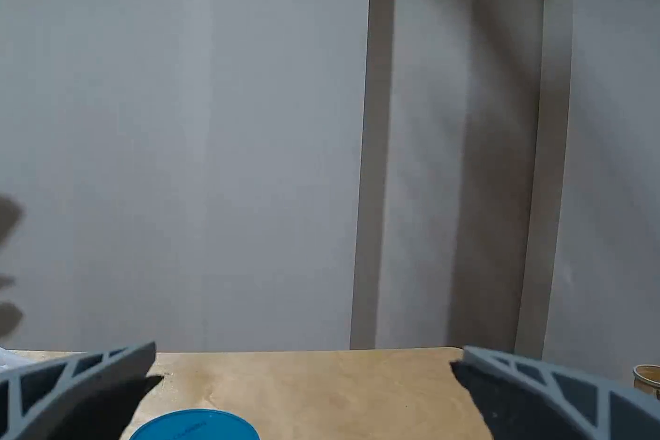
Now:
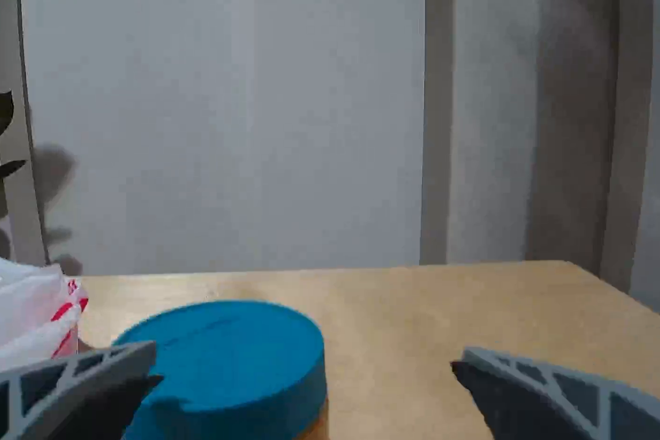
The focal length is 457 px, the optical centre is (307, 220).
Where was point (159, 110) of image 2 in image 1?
[112, 167]
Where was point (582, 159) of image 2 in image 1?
[503, 230]
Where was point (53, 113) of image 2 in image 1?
[7, 162]
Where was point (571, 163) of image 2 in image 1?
[492, 234]
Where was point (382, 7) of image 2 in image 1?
[327, 90]
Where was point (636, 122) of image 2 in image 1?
[551, 200]
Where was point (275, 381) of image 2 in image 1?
out of view
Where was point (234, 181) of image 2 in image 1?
[180, 238]
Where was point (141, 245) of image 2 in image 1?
[84, 296]
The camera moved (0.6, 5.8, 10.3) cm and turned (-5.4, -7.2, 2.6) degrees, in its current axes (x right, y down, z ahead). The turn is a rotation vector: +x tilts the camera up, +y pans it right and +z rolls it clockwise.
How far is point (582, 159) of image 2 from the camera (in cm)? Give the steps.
Same point in image 1: (503, 230)
Lens distortion: too large to triangulate
Depth by eye: about 162.4 cm
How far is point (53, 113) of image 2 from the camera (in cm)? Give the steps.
Same point in image 1: (7, 162)
Lens distortion: too large to triangulate
Depth by eye: about 149.3 cm
